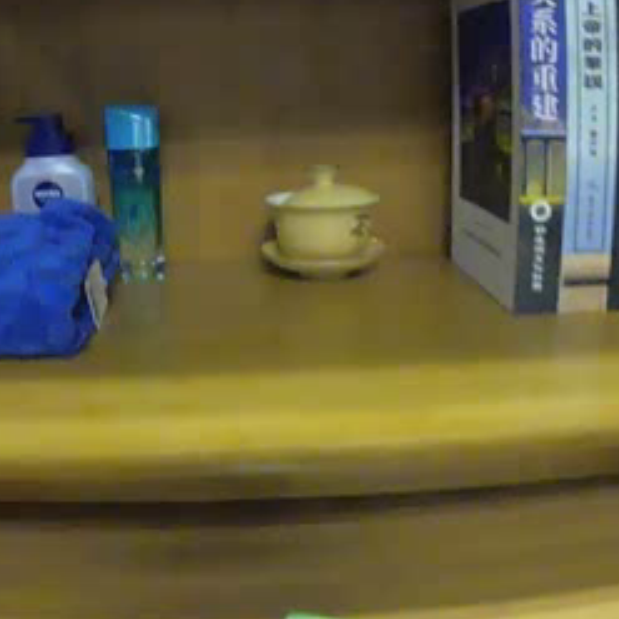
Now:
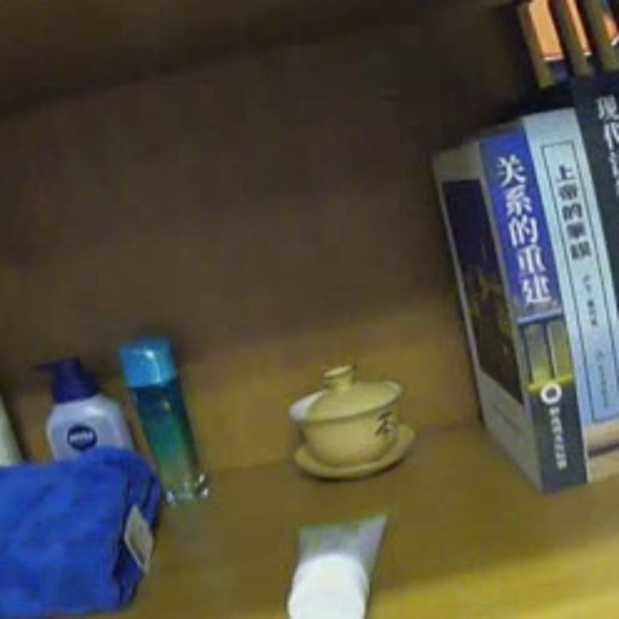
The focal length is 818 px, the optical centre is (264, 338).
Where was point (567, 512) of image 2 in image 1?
[534, 333]
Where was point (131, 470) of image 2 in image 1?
[98, 226]
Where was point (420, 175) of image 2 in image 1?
[436, 7]
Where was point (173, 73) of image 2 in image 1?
out of view
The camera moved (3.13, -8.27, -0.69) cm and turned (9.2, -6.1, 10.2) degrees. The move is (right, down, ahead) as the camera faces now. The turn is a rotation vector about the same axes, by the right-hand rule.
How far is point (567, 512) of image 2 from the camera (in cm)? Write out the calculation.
Match in image 1: (534, 333)
Lens distortion: too large to triangulate
Estimated depth ≈ 45.1 cm
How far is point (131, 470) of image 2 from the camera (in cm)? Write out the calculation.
Match in image 1: (98, 226)
Lens distortion: too large to triangulate
Estimated depth ≈ 55.4 cm
